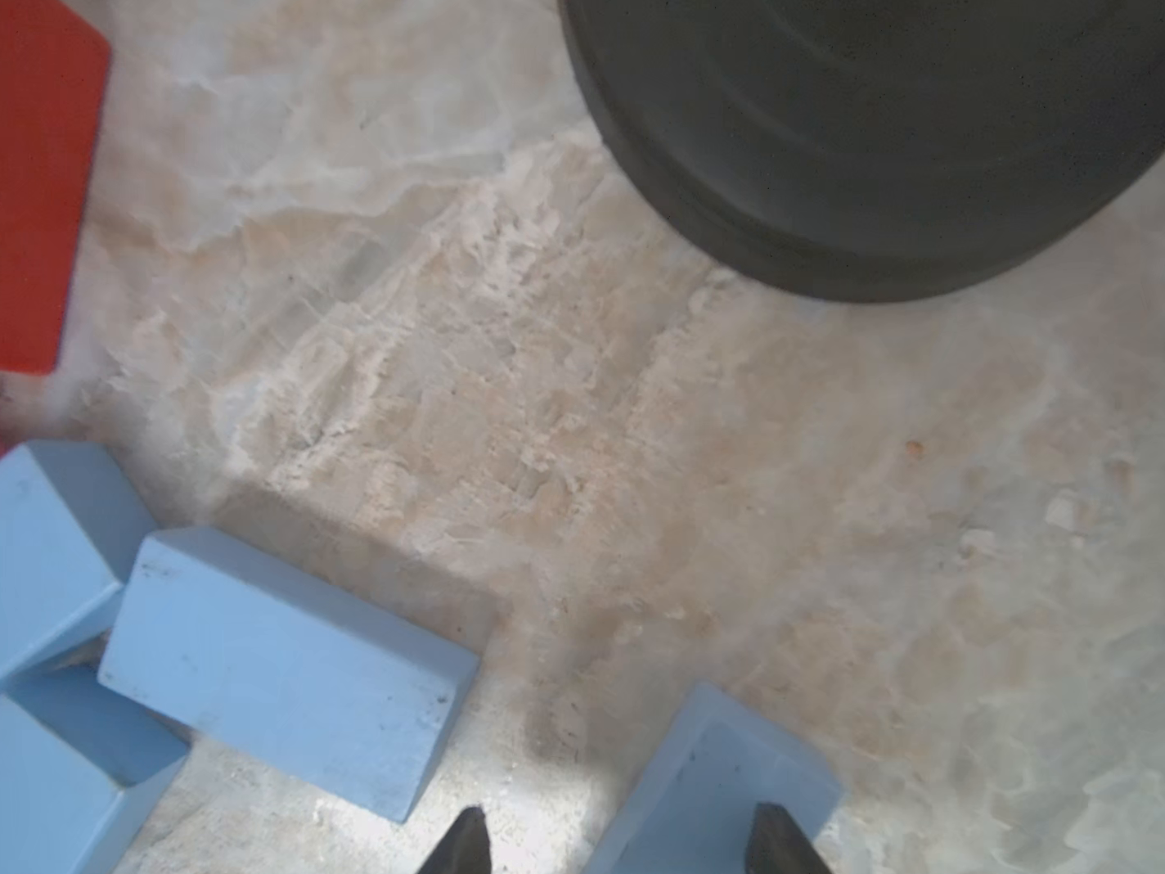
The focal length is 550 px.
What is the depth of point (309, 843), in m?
0.12
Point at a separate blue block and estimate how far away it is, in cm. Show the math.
Location: (247, 648)
Edge pixels: (128, 593), (443, 742)
Apparent span = √((443 − 128)² + (742 − 593)²) = 348 px
Actual span ≈ 6.3 cm
Distance from the camera = focal length × actual span ÷ apparent span = 550 × 6.3 ÷ 348 = 10.0 cm
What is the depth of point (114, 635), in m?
0.10
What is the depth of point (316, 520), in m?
0.11
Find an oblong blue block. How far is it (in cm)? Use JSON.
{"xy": [2, 583], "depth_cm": 10.0}
